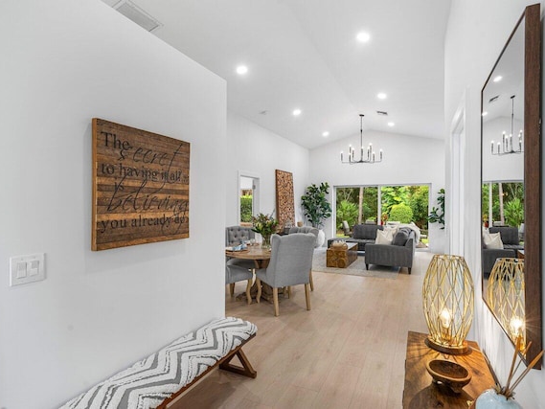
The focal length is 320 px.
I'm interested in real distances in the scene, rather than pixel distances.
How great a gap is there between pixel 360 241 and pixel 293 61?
4909mm

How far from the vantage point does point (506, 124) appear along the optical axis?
1.07 m

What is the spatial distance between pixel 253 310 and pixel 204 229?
197 cm

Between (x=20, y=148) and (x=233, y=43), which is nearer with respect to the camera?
(x=20, y=148)

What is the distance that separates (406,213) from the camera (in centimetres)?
922

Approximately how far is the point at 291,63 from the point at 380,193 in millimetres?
5729

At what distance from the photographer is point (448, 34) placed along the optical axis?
10.3 ft

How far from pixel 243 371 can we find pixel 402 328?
190cm

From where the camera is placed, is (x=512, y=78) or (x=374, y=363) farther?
(x=374, y=363)

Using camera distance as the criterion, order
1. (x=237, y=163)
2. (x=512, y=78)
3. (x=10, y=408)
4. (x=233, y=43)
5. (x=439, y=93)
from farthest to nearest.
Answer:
(x=237, y=163), (x=439, y=93), (x=233, y=43), (x=10, y=408), (x=512, y=78)

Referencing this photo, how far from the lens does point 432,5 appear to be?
305 cm

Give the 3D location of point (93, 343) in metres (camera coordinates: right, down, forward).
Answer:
(-0.92, 0.72, 1.68)

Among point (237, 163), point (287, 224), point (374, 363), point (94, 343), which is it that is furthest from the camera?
point (287, 224)

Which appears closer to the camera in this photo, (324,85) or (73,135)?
(73,135)

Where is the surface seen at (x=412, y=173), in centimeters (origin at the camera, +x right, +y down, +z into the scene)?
(397, -87, 899)

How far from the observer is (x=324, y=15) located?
364cm

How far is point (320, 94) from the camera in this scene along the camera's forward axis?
246 inches

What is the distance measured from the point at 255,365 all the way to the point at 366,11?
11.9 ft

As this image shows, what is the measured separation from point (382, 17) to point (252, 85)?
253 cm

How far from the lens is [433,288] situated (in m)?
1.86

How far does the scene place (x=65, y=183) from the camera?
1547mm

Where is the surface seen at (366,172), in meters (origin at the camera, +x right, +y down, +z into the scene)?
(2.82, -0.95, 9.54)

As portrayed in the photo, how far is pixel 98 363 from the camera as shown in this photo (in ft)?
5.61
